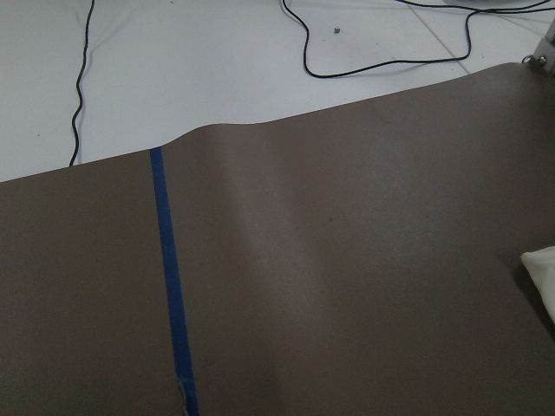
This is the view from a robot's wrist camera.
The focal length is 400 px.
From the viewpoint of this shot, is the surface at (336, 231) under 5.1 inches away? Reply YES or NO.
NO
From the viewpoint of this shot, is the surface at (302, 66) under 34 inches away? Reply YES or NO.
YES
From the viewpoint of this shot, is the surface at (138, 149) under 10 inches away? Reply YES or NO.
NO
From the viewpoint of this shot, is the surface at (371, 66) under 30 inches away? Reply YES or NO.
YES
From the viewpoint of this shot, is the surface at (60, 240) under 7 inches away? Reply YES or NO.
NO
From the viewpoint of this shot, is the surface at (35, 352) under 5 inches away? Reply YES or NO.
NO
how far away is the surface at (60, 240) from the surface at (336, 231)
In inches, please.
Estimated: 8.1 inches.
So is the surface at (160, 212) further from the camera than 9.7 inches, would you say? Reply YES or NO.
YES
